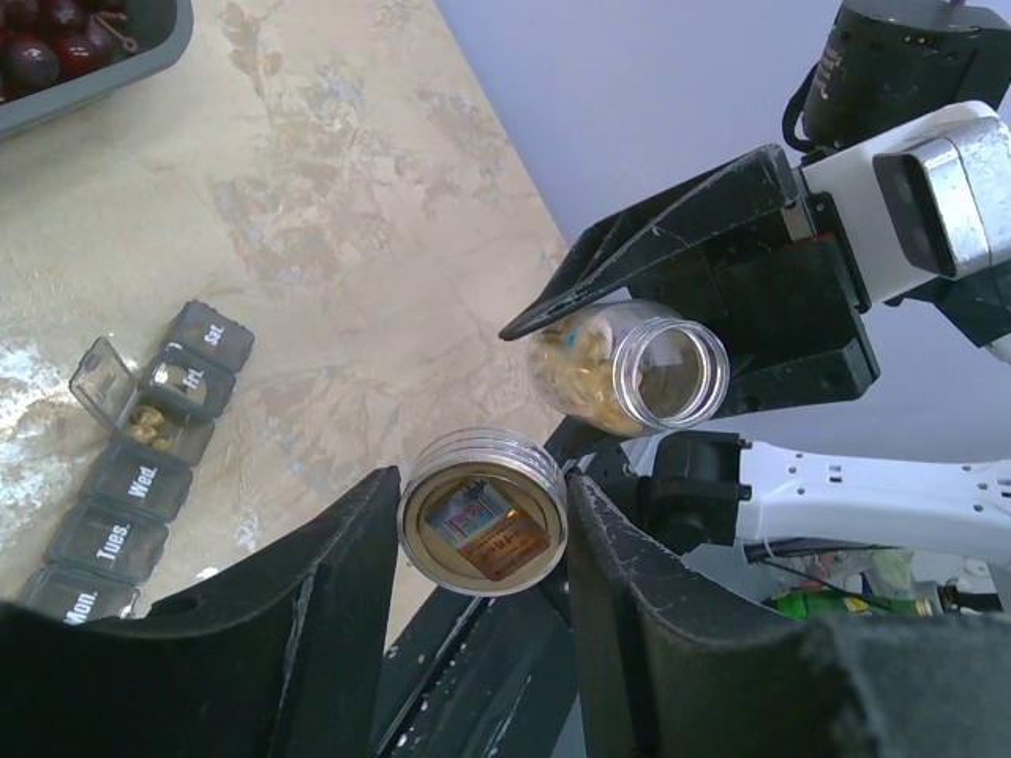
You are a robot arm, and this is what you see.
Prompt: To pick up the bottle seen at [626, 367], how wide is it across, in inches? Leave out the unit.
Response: 1.9

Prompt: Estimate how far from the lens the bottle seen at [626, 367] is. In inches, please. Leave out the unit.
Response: 7.9

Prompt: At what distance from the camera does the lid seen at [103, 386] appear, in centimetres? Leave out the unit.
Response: 26.4

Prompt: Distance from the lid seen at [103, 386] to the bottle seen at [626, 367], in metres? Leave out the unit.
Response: 0.224

